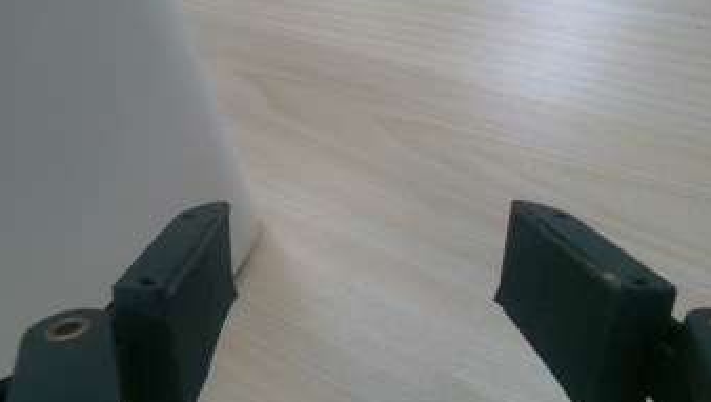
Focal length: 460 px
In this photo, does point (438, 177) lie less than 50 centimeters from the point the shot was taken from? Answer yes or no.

yes

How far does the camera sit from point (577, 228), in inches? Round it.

around 4 inches

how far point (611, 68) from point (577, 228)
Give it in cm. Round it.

around 17 centimeters

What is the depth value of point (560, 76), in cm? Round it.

around 23 centimeters

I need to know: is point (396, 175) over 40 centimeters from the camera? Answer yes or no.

no

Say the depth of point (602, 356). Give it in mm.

around 75 millimeters

